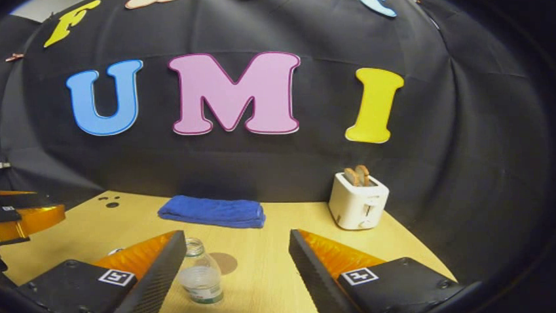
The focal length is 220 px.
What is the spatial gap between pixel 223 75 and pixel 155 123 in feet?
0.928

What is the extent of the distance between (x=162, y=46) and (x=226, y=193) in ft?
1.988

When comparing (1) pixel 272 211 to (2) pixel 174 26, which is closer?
(2) pixel 174 26

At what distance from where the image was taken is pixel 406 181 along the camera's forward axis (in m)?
0.784

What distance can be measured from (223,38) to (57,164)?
85.7 cm

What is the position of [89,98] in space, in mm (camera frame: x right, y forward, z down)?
(-653, 527, -266)

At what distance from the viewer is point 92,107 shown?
0.542 m

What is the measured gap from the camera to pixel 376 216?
0.589m

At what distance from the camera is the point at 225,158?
2.231ft

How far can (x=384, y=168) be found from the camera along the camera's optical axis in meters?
0.749

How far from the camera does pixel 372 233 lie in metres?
0.595

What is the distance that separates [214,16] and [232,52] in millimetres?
156

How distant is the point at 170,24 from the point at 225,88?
0.312m

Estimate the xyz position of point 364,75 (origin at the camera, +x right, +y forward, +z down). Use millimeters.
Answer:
(291, 617, -296)

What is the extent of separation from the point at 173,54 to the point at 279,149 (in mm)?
477

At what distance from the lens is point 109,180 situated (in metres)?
0.658

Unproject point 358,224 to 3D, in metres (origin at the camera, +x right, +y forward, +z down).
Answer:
(0.252, 0.591, 0.221)

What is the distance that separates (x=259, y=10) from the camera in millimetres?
512

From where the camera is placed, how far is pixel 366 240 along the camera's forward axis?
21.98 inches
